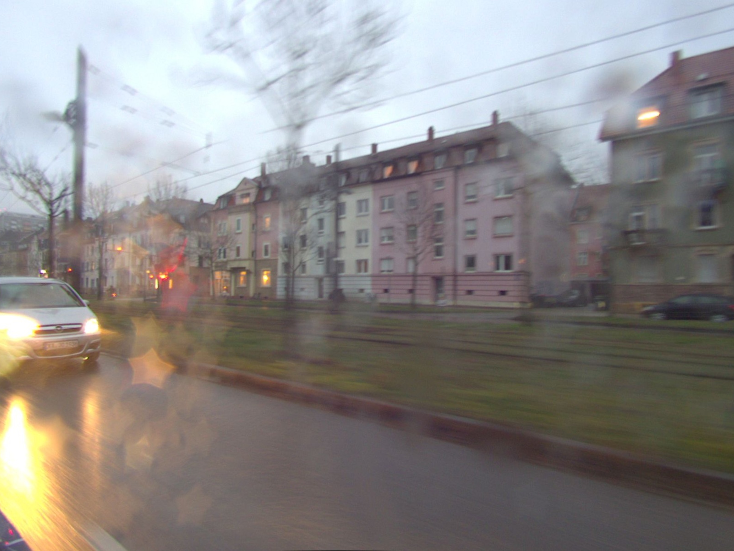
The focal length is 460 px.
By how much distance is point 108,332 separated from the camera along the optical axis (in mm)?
12616

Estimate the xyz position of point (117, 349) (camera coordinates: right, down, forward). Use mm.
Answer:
(-5541, 1597, 9861)

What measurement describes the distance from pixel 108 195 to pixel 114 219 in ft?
7.22

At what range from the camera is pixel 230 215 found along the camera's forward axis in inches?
2404

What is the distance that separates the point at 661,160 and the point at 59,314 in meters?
35.8

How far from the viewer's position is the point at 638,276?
32835 mm

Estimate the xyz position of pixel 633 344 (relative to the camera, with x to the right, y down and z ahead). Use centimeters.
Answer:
(627, 157, 1117)

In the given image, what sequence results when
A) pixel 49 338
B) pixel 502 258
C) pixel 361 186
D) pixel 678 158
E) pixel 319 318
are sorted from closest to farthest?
pixel 49 338 < pixel 319 318 < pixel 678 158 < pixel 502 258 < pixel 361 186

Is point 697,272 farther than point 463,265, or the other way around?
point 463,265

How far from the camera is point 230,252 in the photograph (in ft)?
200

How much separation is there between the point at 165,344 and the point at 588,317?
23.4 meters

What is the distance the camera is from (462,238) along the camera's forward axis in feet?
134

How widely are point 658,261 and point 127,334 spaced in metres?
33.0

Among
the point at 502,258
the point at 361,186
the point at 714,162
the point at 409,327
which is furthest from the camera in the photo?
the point at 361,186

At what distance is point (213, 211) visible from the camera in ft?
214

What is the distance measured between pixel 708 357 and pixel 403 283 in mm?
35728

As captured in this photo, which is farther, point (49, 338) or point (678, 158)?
point (678, 158)

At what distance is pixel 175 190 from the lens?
33057 mm

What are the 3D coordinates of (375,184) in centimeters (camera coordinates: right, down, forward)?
(78, -905, 4685)

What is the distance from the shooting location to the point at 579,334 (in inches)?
540

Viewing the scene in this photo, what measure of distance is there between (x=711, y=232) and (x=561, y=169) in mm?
21576

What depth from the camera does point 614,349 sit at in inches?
389
